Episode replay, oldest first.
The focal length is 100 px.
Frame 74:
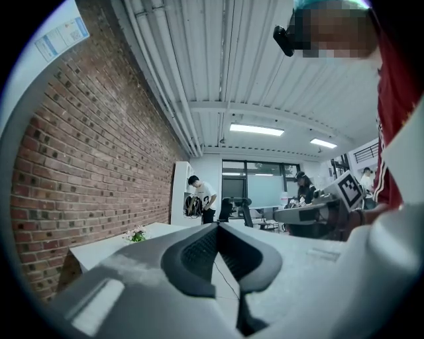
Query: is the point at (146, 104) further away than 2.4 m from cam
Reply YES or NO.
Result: NO
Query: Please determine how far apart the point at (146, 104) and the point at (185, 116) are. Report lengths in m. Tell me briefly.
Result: 0.78 m
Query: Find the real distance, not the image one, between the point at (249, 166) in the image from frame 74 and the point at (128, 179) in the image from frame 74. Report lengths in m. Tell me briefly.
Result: Around 3.54 m.
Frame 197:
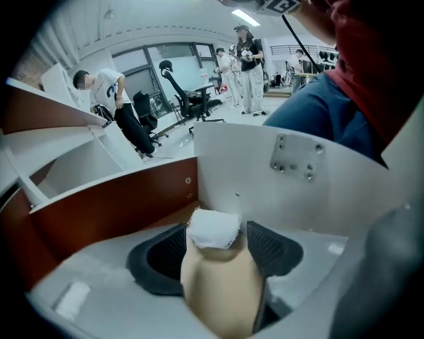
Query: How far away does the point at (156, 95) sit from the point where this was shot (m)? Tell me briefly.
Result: That's 2.12 m.
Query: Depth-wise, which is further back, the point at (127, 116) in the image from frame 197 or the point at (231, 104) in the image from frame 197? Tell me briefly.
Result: The point at (231, 104) in the image from frame 197 is deeper.
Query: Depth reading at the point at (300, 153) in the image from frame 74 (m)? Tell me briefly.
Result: 3.28 m or so.
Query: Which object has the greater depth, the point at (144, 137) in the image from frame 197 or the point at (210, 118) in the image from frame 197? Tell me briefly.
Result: That's the point at (210, 118) in the image from frame 197.
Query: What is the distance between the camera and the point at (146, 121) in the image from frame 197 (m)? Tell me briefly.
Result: Its depth is about 1.55 m.
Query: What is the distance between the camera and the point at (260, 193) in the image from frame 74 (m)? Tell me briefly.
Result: Roughly 3.37 m from the viewpoint.
